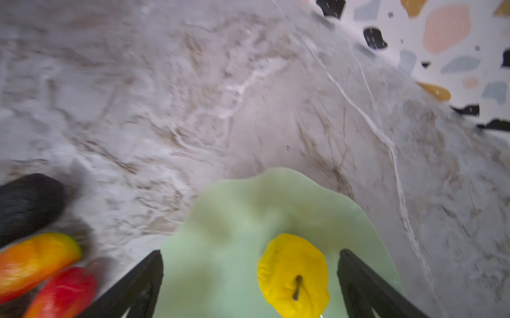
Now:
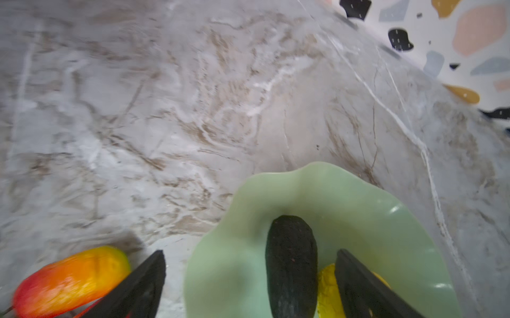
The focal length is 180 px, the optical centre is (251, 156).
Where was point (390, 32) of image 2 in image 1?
[364, 30]
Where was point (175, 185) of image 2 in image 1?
[148, 188]
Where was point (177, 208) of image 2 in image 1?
[150, 210]
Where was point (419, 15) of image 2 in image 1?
[390, 14]
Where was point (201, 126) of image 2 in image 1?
[174, 129]
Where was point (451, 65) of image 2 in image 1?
[423, 63]
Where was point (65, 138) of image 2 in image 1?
[41, 145]
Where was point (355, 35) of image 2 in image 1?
[329, 35]
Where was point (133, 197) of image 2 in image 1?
[107, 200]
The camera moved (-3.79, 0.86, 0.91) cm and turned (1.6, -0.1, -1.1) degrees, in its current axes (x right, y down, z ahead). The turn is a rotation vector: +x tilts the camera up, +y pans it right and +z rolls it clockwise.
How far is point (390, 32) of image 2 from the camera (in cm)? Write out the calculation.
Match in image 1: (364, 30)
Lens distortion: small, but non-square pixels can throw off triangulation
Estimated depth ≈ 31.8 cm
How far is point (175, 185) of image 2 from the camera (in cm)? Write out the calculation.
Match in image 1: (148, 188)
Lens distortion: small
Without the rotation = (148, 188) rotated by (-1.6, 0.1, 1.1) degrees = (147, 191)
Shift in x = 147 − 175 = -28 px
Pixels from centre = 147 − 251 = -104 px
Depth = (focal length × move right − pixels from centre × move ahead) ÷ shift = (180 × (-3.79) − (-104) × 0.91) ÷ (-28) = (-682.2 − (-94.64)) ÷ (-28) = -587.56 ÷ (-28) = 21.0 cm
